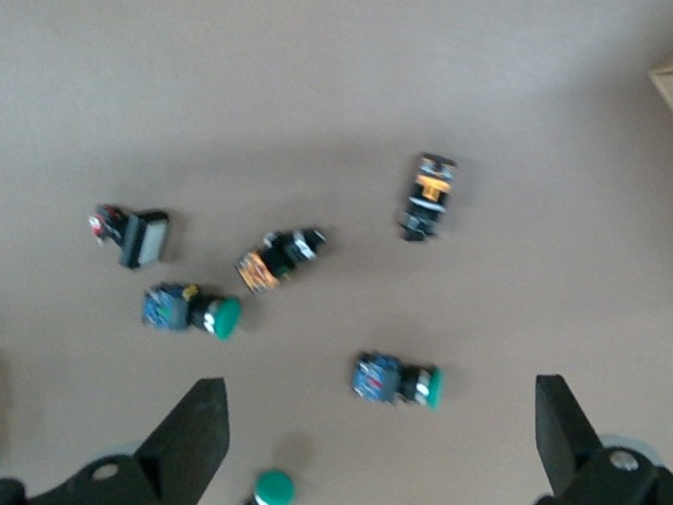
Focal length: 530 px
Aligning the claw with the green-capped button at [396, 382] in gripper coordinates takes 0.5 centimetres to the left and 14.3 centimetres down.
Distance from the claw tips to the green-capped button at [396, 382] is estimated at 32.4 centimetres.
